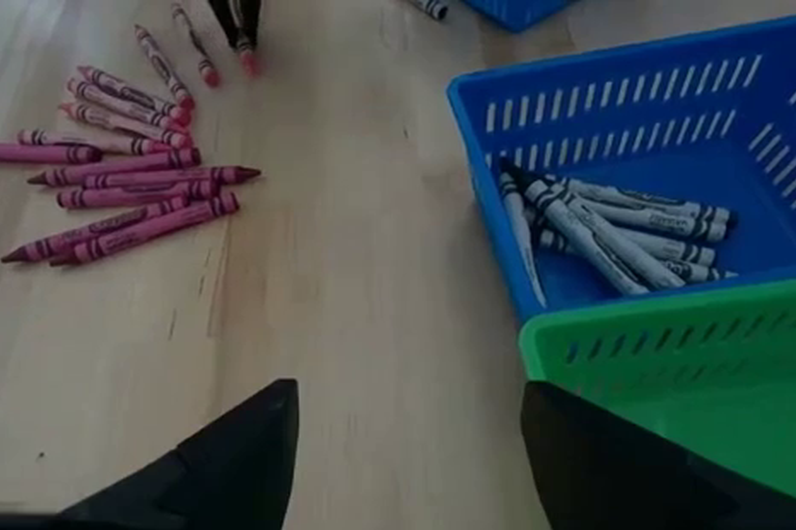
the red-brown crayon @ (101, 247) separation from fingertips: 8.0in
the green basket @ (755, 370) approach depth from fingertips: 3.0in
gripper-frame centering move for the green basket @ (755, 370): right 4.9in, then down 1.1in
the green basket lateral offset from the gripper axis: right 4.9in
